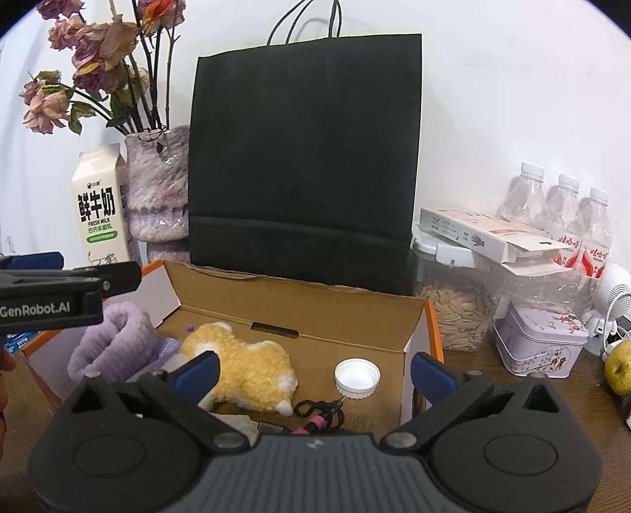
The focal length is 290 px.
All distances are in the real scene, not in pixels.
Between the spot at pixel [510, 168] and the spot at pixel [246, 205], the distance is 33.3 centimeters.
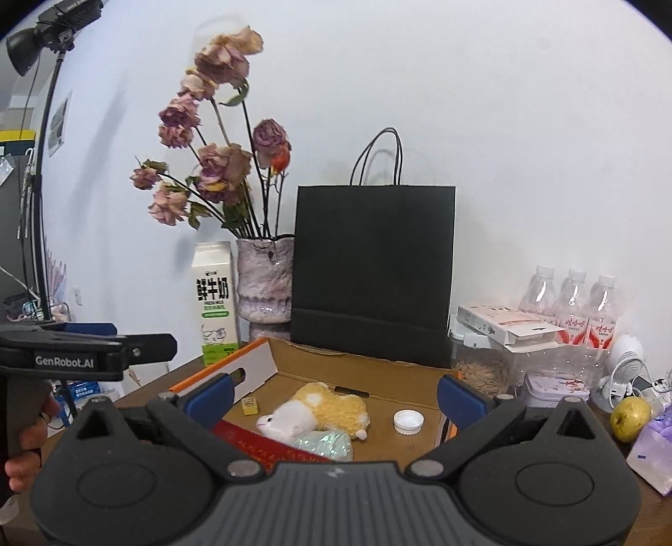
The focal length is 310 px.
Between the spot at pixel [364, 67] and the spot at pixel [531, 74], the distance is 31.7 centimeters.
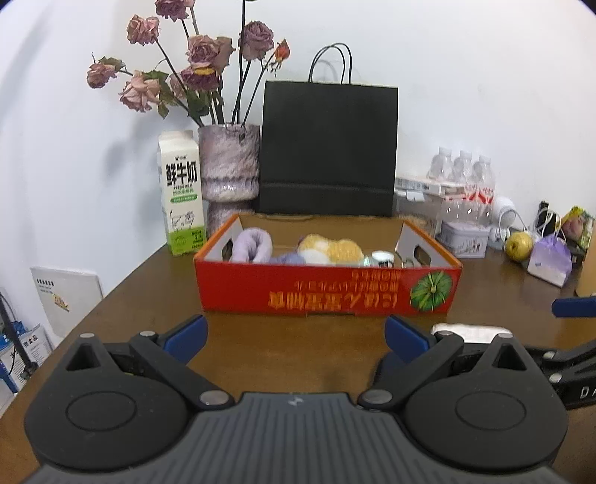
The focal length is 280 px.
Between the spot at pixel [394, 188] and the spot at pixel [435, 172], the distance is 17.6 centimeters.
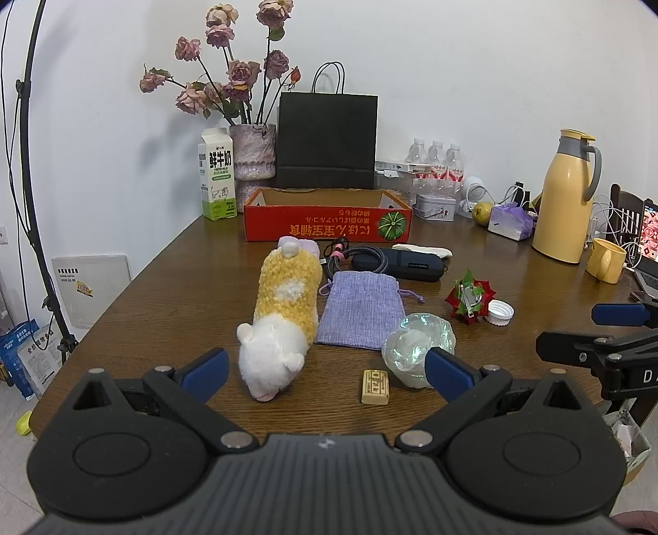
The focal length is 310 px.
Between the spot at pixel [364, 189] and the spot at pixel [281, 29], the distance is 46.0 centimeters.
